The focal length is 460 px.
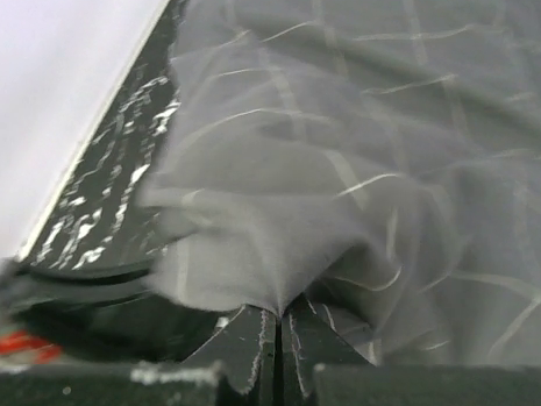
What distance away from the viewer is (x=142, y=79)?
69.4 cm

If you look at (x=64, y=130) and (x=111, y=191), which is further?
(x=64, y=130)

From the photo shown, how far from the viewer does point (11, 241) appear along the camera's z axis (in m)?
0.678

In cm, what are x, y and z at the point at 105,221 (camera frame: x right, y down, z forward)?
(-22.4, 2.6, 62.3)

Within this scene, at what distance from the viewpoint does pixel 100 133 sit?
684 mm

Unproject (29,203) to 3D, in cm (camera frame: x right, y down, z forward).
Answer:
(-35.9, 0.1, 68.7)

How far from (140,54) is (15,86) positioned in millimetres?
182

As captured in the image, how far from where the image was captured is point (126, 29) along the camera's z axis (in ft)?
2.483

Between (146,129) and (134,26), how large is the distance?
205 millimetres

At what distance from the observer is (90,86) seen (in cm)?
73.3

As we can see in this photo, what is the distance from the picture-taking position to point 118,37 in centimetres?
75.3

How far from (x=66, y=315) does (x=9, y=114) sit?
0.524 meters

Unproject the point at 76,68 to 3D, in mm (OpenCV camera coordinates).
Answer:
(-293, -203, 704)

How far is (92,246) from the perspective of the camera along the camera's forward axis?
61.6 cm

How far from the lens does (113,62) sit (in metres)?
0.730

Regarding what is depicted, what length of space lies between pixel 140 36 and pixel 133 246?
0.344 metres

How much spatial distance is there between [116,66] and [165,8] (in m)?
0.119

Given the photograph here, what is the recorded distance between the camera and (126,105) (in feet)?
2.251
